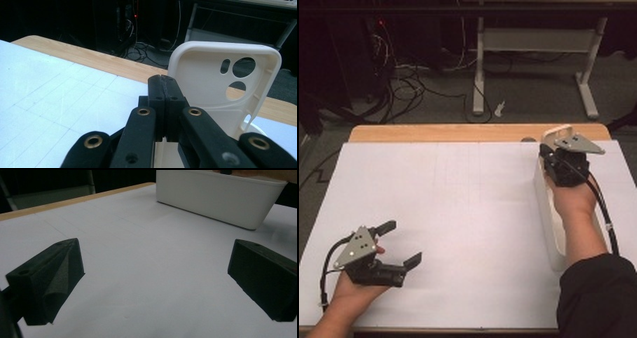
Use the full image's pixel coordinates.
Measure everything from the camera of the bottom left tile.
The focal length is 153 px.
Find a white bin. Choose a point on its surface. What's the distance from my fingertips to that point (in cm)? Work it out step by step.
Where the fingertips would meet: at (155, 247), depth ~ 10.8 cm
White bin: at (217, 201), depth ~ 32.5 cm
Forward = object depth - fingertip depth = 32.5 - 10.8 = 21.7 cm
Right of the fingertips ~ 14.3 cm
Down from the fingertips ~ -10.8 cm
Straight-line distance = sqrt(forward**2 + right**2 + down**2) = sqrt(21.7**2 + 14.3**2 + (-10.8)**2) = 28.1 cm
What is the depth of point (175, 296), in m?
0.18
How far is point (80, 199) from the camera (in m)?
0.44
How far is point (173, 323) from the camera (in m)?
0.15
